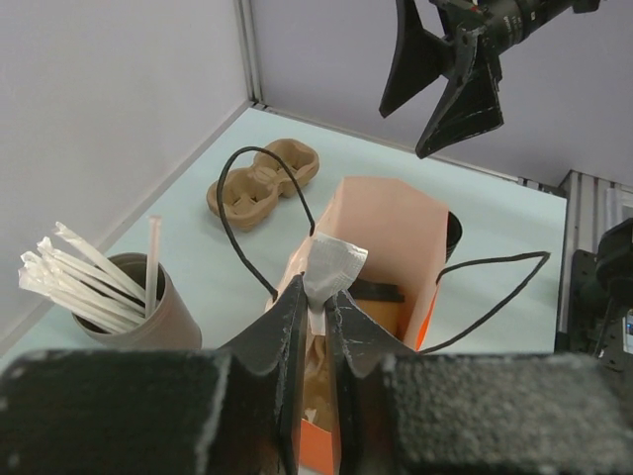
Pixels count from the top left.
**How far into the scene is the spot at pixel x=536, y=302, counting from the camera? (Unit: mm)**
592 millimeters.

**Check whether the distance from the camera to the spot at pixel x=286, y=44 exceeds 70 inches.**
No.

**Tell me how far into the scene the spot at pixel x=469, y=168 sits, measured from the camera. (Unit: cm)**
82.5 centimeters.

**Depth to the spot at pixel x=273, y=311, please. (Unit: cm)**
10.9 centimeters.

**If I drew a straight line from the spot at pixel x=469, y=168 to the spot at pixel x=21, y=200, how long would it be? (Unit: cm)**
79.3 centimeters.

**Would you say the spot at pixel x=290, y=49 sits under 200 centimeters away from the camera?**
Yes.

